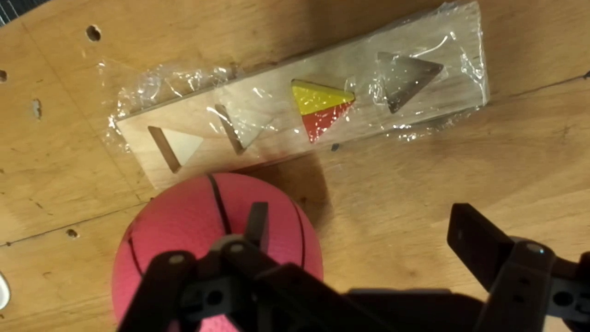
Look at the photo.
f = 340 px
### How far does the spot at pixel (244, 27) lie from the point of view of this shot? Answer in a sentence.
The camera sees the spot at pixel (244, 27) at a depth of 19.5cm.

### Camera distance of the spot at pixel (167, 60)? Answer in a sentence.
The camera is separated from the spot at pixel (167, 60) by 20.9cm.

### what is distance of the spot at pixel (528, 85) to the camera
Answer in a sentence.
The distance between the lens and the spot at pixel (528, 85) is 19.0cm.

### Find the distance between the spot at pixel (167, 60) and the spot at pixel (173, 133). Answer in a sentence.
The direct distance between the spot at pixel (167, 60) and the spot at pixel (173, 133) works out to 4.5cm.

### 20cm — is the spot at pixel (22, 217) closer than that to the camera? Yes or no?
No

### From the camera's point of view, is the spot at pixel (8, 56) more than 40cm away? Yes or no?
No

